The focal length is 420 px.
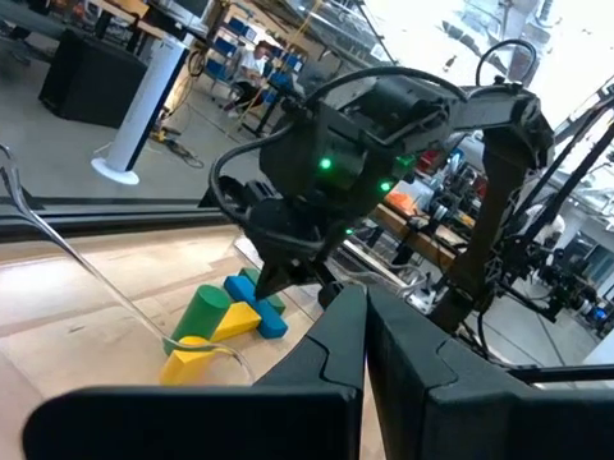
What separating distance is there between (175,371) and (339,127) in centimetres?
22.1

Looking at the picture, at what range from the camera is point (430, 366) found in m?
0.063

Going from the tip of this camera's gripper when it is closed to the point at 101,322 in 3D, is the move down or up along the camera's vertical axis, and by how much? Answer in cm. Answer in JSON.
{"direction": "down", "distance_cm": 5.2}

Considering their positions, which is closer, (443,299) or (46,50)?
(443,299)

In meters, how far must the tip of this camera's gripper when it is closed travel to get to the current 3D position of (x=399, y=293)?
0.700

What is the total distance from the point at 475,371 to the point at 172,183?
3.329 metres

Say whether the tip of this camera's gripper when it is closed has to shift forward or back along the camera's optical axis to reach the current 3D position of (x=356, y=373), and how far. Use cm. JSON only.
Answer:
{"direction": "back", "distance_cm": 4.7}

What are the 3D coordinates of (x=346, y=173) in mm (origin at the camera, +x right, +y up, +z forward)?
(32, 46, 334)

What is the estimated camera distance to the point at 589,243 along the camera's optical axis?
393.5 centimetres

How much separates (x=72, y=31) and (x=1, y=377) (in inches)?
133.05

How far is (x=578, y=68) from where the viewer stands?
3.604 meters

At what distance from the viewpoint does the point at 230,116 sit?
15.216 feet

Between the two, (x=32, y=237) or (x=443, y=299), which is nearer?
(x=32, y=237)

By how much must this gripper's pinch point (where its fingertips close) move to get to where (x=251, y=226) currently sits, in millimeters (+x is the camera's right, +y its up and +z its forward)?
(-63, 23, 251)

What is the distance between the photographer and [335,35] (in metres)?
4.265

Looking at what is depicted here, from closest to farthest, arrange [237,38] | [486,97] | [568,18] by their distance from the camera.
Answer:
1. [486,97]
2. [568,18]
3. [237,38]

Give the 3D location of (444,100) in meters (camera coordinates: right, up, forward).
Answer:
(0.115, 0.108, 0.339)

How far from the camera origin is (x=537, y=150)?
48.7cm

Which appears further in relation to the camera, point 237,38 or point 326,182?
point 237,38

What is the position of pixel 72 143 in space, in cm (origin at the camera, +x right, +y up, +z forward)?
(-156.2, 57.6, 284.7)

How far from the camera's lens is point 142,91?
2.628m

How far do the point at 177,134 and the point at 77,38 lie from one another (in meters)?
1.261

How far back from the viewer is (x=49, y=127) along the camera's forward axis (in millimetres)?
2867

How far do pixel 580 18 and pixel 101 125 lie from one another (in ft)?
13.521

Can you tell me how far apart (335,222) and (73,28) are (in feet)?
11.156

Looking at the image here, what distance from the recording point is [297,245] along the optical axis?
0.359 metres

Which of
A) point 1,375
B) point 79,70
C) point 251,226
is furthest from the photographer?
point 79,70
